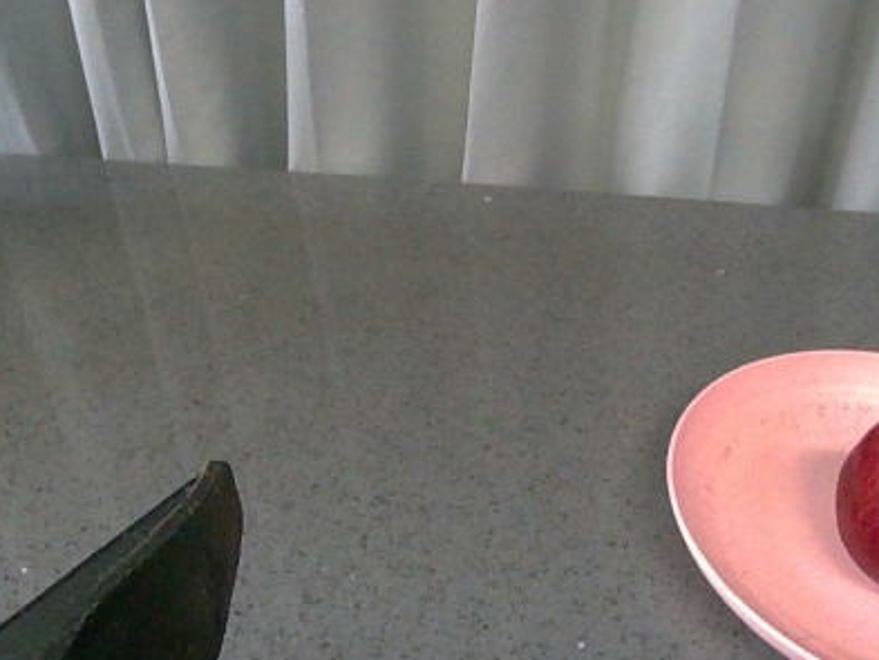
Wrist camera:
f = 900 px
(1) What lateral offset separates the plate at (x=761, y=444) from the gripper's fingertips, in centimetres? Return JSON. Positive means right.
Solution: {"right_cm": 12.4}
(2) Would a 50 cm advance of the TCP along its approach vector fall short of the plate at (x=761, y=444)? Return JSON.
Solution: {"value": false}
